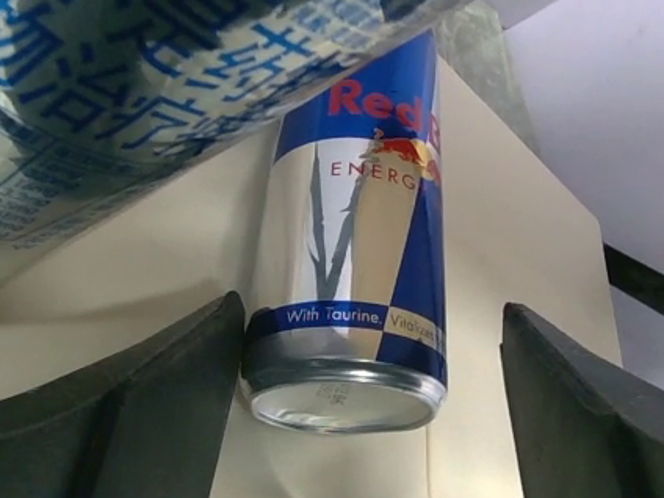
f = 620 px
(1) Tell me how far into the scene point 628,292 sits, measured from the camera. (in centimetres)
Solution: 43.6 cm
(2) camera to point 436,215 distance pls
(in centimetres)
Solution: 16.1 cm
(3) Which object lies further away from the lens, point 545,162 or point 552,368?
Solution: point 545,162
(4) How far away does point 230,151 sit from the point where this was shot, in centimetres?
Solution: 19.1 cm
(5) From where the camera sits, does point 503,252 lie nearer than point 620,407?
Solution: no
